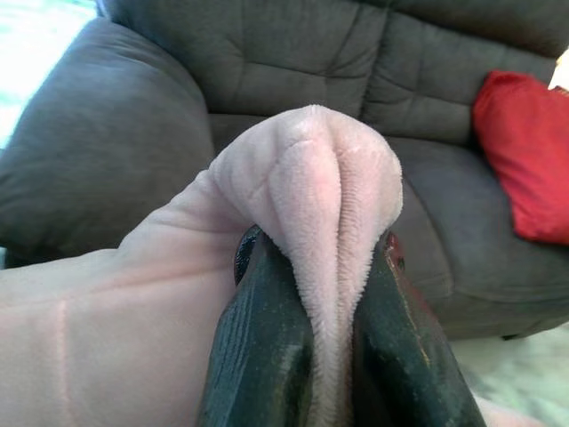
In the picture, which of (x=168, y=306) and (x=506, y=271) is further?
(x=506, y=271)

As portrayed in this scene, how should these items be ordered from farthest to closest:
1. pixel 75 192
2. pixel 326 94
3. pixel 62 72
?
pixel 326 94 → pixel 62 72 → pixel 75 192

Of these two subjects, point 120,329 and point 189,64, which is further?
point 189,64

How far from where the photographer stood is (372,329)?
0.183 feet

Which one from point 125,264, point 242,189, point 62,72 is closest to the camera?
point 242,189

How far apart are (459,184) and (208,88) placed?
0.67m

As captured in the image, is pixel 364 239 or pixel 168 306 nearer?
pixel 364 239

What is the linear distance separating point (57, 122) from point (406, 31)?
895mm

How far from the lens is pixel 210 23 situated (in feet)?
2.62

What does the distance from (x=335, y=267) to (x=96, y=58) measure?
0.70 meters

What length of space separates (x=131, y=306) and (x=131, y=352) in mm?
13

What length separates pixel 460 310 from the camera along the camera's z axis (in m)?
0.82

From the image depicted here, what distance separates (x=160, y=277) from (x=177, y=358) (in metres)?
0.03

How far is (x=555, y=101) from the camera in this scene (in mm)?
1089

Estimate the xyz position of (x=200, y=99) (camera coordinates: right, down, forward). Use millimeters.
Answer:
(-195, -252, 813)

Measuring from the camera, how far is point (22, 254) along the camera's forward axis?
377 mm

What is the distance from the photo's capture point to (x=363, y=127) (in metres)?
0.08

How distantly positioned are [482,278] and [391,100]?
545 mm

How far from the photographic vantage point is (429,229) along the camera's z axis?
0.81m

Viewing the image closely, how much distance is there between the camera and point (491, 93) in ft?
3.60

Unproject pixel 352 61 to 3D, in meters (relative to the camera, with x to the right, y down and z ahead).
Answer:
(0.175, -0.396, 0.953)

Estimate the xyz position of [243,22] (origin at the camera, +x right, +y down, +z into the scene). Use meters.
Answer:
(-0.099, -0.430, 0.820)

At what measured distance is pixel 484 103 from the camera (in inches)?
43.37
